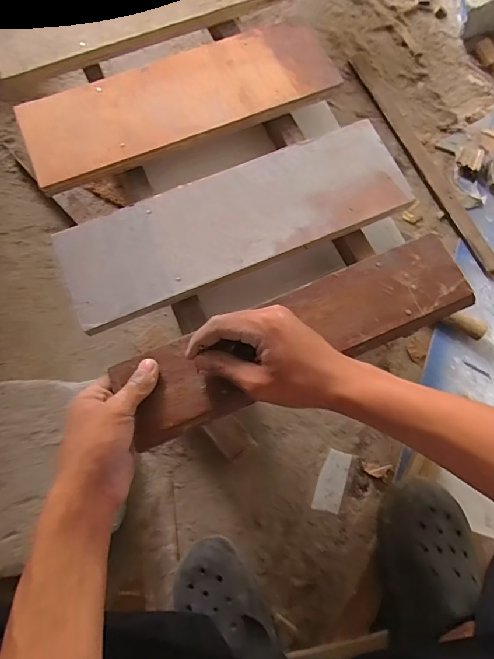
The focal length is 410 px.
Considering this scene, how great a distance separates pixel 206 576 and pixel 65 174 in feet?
1.66

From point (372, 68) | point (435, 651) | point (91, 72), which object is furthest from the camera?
point (372, 68)

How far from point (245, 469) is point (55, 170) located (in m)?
0.45

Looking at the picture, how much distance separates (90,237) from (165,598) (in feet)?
1.60

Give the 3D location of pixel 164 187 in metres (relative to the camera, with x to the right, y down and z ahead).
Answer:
(-0.100, -0.173, 0.494)

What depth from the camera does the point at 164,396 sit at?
0.37 m

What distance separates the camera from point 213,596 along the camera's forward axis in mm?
500

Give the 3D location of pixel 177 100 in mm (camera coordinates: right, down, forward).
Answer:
(-77, -255, 450)

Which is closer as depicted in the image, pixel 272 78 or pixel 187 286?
pixel 187 286

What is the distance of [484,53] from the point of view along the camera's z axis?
0.77m

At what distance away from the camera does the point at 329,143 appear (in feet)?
1.43

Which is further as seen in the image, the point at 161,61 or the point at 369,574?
the point at 369,574

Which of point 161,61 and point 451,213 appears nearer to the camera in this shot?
point 161,61

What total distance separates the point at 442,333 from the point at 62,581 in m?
0.61

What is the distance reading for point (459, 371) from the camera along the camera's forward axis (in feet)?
2.12

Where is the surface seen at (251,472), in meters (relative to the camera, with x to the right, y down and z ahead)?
(0.007, 0.208, 0.593)

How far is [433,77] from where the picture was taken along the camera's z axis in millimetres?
786

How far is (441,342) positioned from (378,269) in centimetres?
32.2

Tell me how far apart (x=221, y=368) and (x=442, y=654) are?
30.6cm

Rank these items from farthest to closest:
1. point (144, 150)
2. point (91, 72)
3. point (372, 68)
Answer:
point (372, 68) > point (91, 72) > point (144, 150)

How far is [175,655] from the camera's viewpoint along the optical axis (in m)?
0.33

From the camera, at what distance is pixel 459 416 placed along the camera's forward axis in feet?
0.92

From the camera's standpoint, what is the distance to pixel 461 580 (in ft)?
1.55
